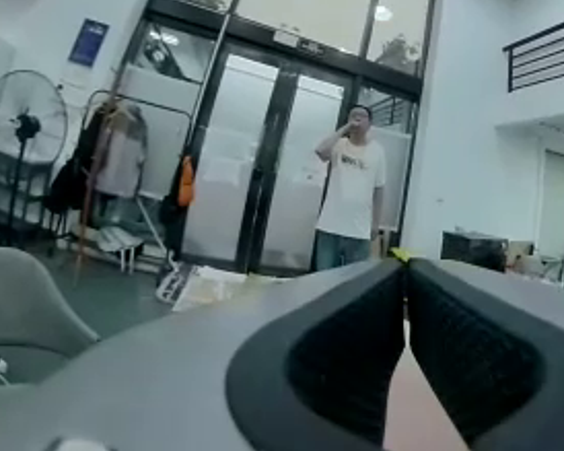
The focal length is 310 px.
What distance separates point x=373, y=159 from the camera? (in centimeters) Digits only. 224
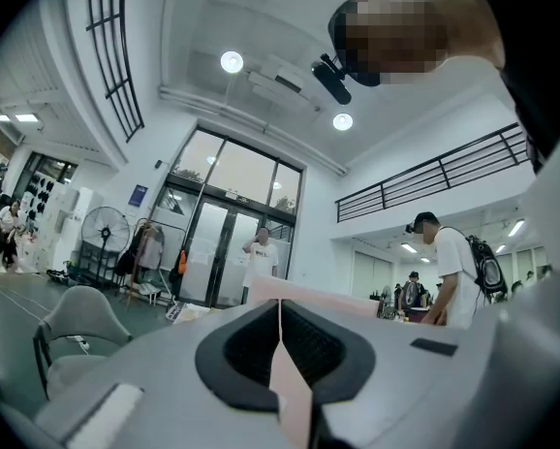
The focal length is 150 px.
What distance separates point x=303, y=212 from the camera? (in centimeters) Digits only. 397
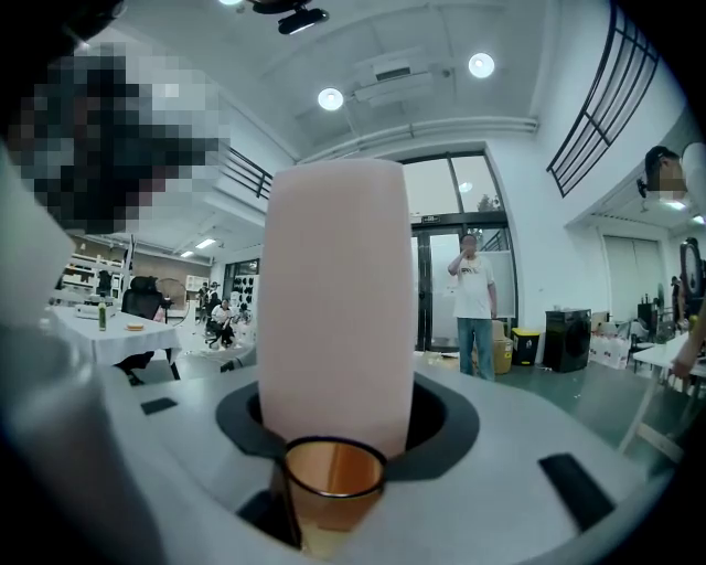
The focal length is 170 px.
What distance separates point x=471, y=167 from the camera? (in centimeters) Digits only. 284
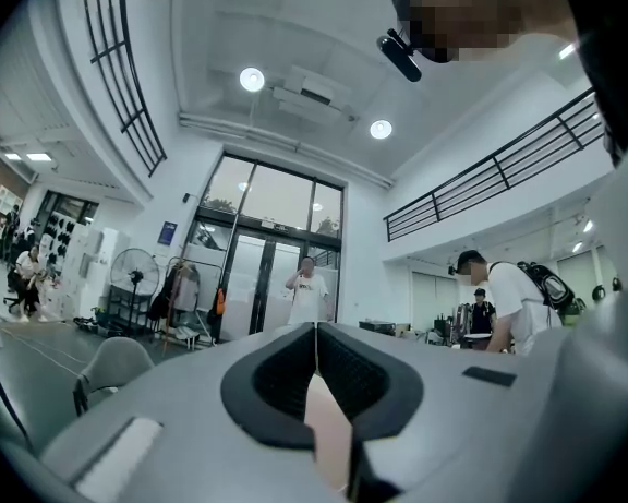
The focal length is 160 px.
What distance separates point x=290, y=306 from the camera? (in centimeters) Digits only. 332
